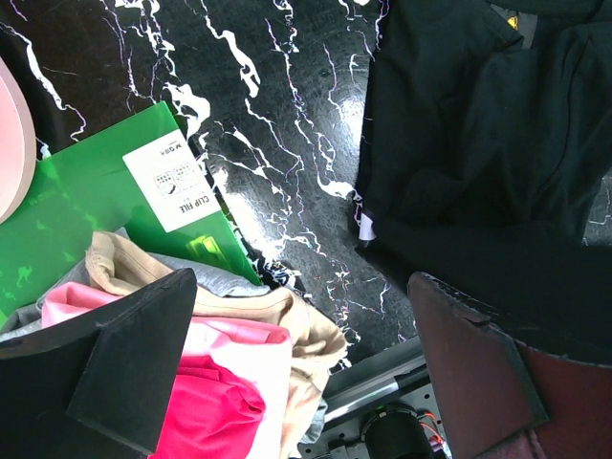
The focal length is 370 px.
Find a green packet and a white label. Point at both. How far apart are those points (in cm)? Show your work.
Green packet: pixel (132, 176), depth: about 30.1 cm
White label: pixel (164, 169), depth: about 29.8 cm
Difference across the image: about 2.8 cm
Depth difference = 30.1 - 29.8 = 0.3 cm
Distance = sqrt(difference across the image^2 + depth difference^2) = sqrt(2.8^2 + 0.3^2) = 2.8 cm
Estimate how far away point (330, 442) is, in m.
0.406
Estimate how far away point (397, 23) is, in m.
0.294
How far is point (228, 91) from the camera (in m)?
0.297
